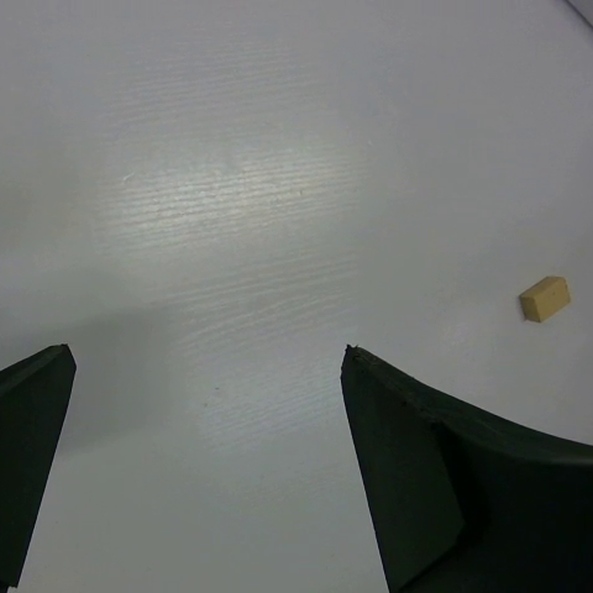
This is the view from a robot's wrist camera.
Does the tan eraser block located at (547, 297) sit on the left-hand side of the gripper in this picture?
No.
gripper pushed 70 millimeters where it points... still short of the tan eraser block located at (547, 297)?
Yes.
